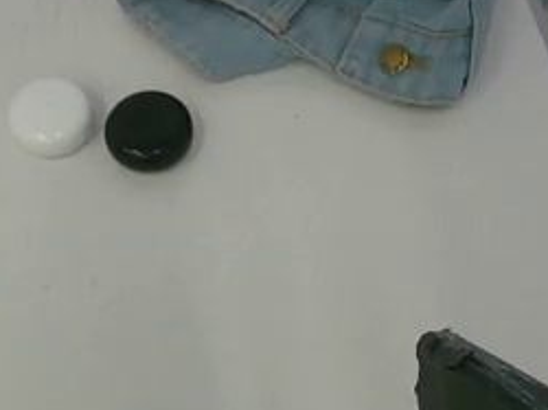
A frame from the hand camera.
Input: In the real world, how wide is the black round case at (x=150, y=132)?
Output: 5.0 cm.
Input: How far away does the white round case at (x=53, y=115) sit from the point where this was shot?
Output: 48.1 cm.
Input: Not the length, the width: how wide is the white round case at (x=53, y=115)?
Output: 4.9 cm.
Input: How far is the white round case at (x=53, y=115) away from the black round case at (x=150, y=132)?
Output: 5.8 cm.
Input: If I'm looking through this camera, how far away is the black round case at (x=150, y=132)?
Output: 46.7 cm.
